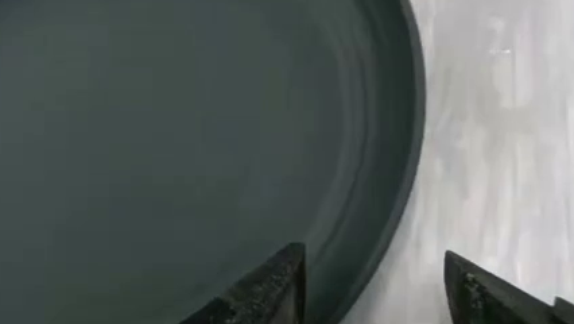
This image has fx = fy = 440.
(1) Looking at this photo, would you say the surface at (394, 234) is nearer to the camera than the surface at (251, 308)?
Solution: Nope.
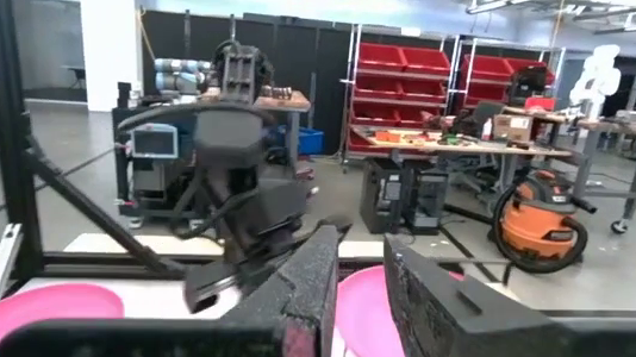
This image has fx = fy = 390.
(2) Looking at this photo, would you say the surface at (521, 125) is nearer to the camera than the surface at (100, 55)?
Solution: Yep.
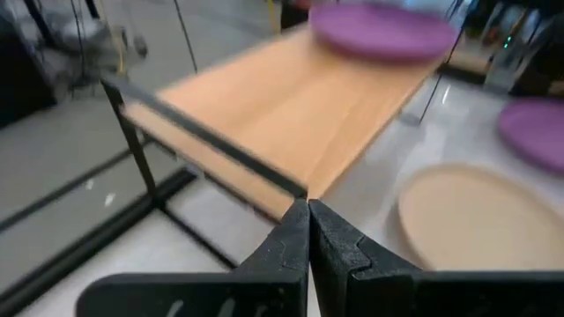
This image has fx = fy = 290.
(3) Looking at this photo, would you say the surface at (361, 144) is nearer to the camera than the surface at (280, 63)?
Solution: Yep.
